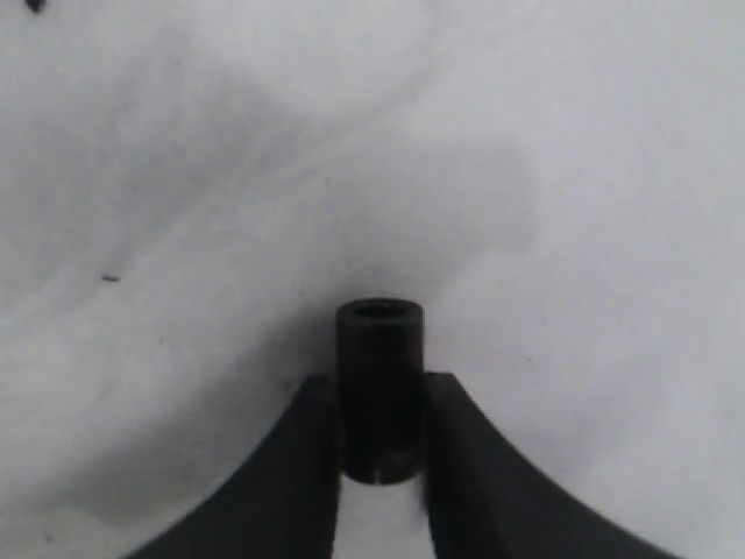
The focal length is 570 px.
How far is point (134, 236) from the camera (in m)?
0.10
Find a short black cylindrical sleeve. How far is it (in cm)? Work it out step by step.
Location: (380, 345)
Edge pixels: (378, 298), (381, 484)
Apparent span = sqrt((381 - 378)^2 + (484 - 298)^2) = 186 px
True span ≈ 3.6 cm
Depth = focal length * true span / apparent span = 570 * 3.6 / 186 = 11.0 cm
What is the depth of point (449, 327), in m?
0.14
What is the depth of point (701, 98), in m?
0.18
